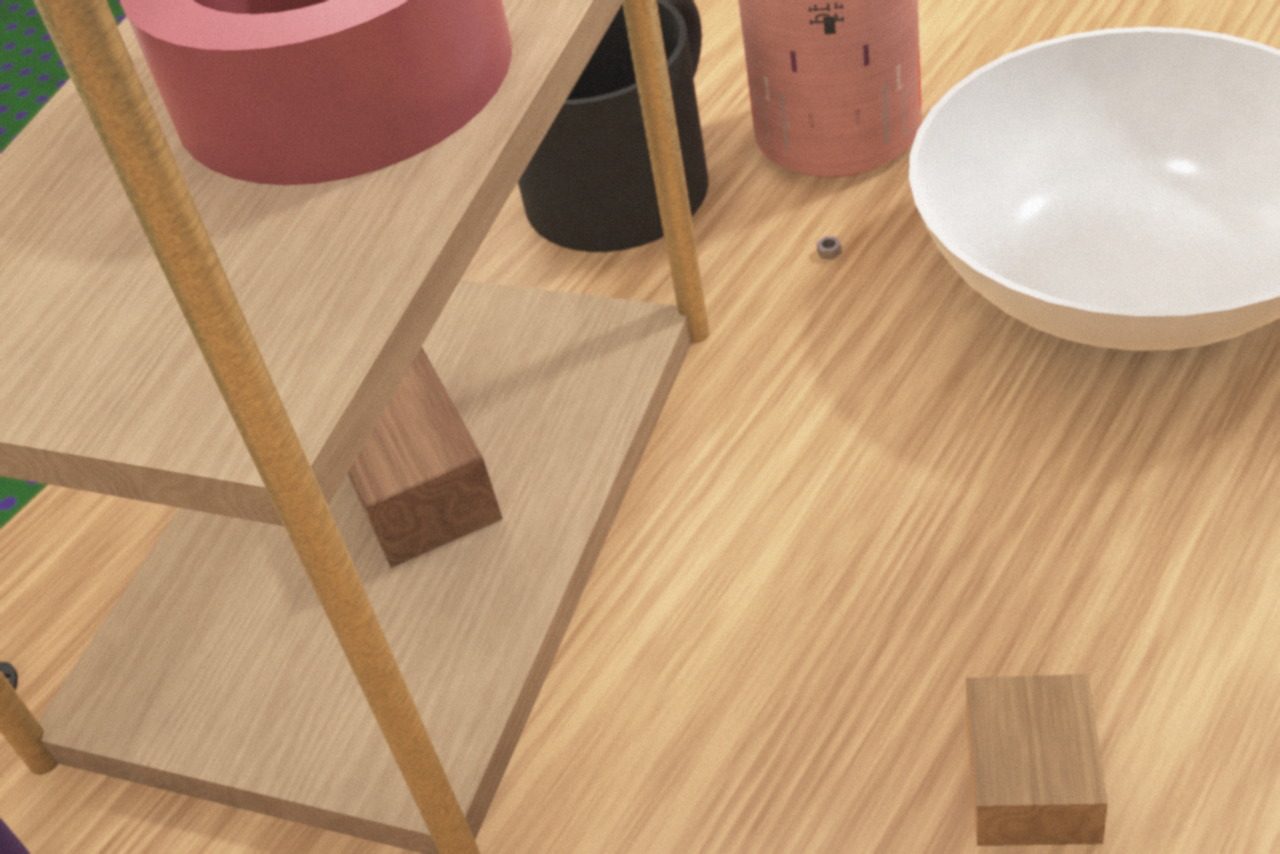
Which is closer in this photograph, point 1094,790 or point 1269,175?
point 1094,790

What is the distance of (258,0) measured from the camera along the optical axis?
53.6 centimetres

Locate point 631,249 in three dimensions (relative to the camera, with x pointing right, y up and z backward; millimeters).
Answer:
(-4, 80, -737)

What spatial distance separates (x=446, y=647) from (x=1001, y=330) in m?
0.262

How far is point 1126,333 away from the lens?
0.593 metres

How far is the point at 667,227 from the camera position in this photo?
2.114 ft

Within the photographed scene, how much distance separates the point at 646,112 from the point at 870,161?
6.63 inches

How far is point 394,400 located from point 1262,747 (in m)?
0.327

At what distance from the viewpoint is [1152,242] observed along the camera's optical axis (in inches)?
26.90

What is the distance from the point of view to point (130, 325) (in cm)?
45.5

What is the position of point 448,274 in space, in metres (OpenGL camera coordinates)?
(-0.055, 0.043, -0.464)

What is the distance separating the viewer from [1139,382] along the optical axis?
0.635m

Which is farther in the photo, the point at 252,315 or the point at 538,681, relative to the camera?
the point at 538,681

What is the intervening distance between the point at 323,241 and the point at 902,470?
0.256 meters

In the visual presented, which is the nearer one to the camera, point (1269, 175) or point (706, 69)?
point (1269, 175)

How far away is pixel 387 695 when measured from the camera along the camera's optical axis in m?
0.454

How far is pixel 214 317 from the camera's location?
0.351 m

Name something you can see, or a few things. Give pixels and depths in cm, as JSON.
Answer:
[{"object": "bowl", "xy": [1113, 186], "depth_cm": 70.9}]
